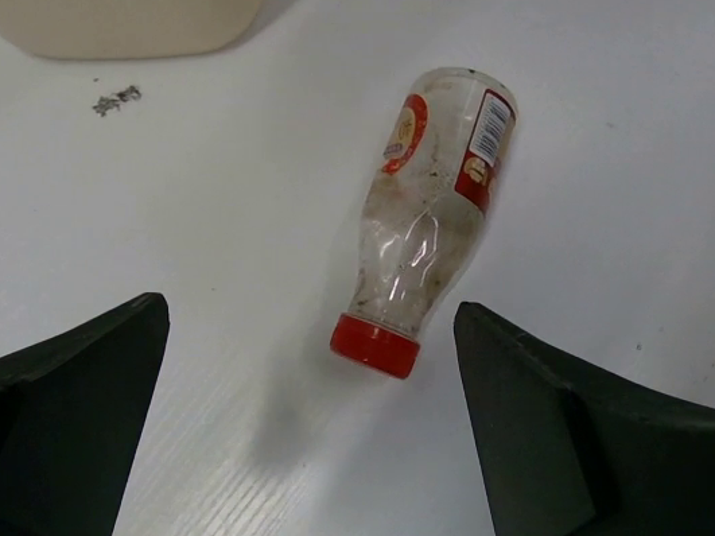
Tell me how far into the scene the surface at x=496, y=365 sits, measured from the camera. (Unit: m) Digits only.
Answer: 0.116
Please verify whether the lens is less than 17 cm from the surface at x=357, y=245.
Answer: No.
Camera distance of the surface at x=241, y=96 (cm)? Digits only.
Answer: 31.0
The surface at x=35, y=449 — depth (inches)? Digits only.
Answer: 3.3
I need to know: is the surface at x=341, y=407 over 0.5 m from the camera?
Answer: No.
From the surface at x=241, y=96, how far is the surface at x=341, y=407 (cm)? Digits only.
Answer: 18.8
